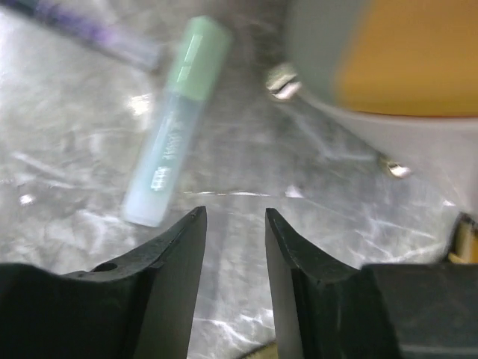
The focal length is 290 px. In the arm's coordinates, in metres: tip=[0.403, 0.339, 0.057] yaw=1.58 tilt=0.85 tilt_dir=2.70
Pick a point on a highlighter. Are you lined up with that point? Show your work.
Highlighter: pixel (195, 71)
Spot straight below the gripper: (207, 199)
Error right in the picture ≈ -0.006 m
Error up in the picture ≈ 0.077 m
Picture right, in the arm's axes = (cos(yaw), sin(yaw)) = (cos(1.58), sin(1.58)) = (-0.009, 1.000)
Picture up, in the arm's axes = (-sin(yaw), cos(yaw)) = (-1.000, -0.009)
Move = error right · picture right + error up · picture up = -0.006 · (-0.009, 1.000) + 0.077 · (-1.000, -0.009) = (-0.077, -0.007) m
Goal = tip + move = (0.403, 0.339) + (-0.077, -0.007) = (0.326, 0.332) m
Length of the move = √((-0.077)² + (-0.007)²) = 0.077 m
Lined up (within 0.02 m)? 0.077 ≥ 0.02, so no
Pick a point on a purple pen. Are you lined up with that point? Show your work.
Purple pen: pixel (138, 50)
Spot straight below the gripper: (207, 199)
Error right in the picture ≈ -0.038 m
Error up in the picture ≈ 0.085 m
Picture right, in the arm's axes = (cos(yaw), sin(yaw)) = (cos(1.58), sin(1.58)) = (-0.009, 1.000)
Picture up, in the arm's axes = (-sin(yaw), cos(yaw)) = (-1.000, -0.009)
Move = error right · picture right + error up · picture up = -0.038 · (-0.009, 1.000) + 0.085 · (-1.000, -0.009) = (-0.085, -0.039) m
Goal = tip + move = (0.403, 0.339) + (-0.085, -0.039) = (0.318, 0.300) m
Length of the move = √((-0.085)² + (-0.039)²) = 0.094 m
Lined up (within 0.02 m)? 0.094 ≥ 0.02, so no
